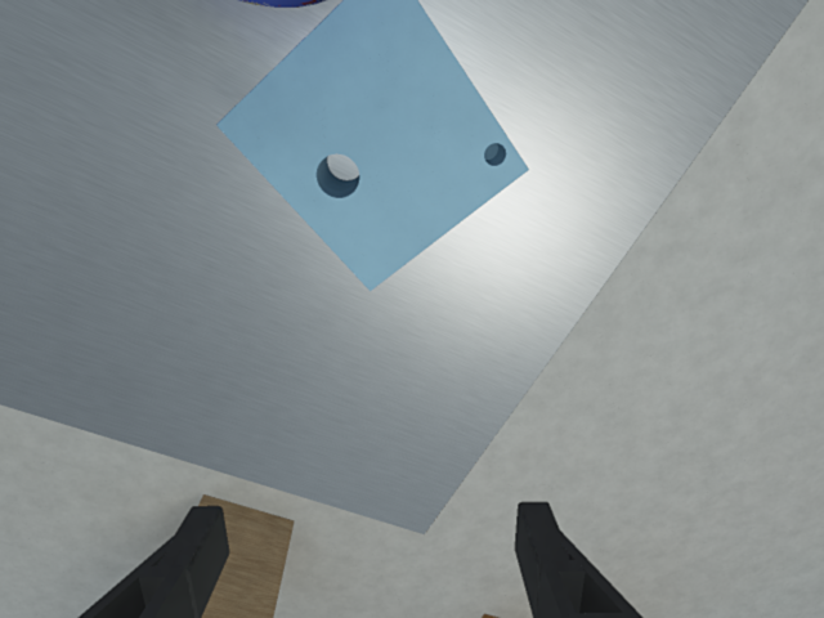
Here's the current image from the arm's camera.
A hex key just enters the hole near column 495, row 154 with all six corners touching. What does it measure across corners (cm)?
1.5
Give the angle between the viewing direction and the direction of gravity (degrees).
26
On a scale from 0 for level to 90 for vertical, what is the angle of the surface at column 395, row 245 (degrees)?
0
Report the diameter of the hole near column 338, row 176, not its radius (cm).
3.0
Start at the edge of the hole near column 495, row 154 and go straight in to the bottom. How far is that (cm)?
2.8
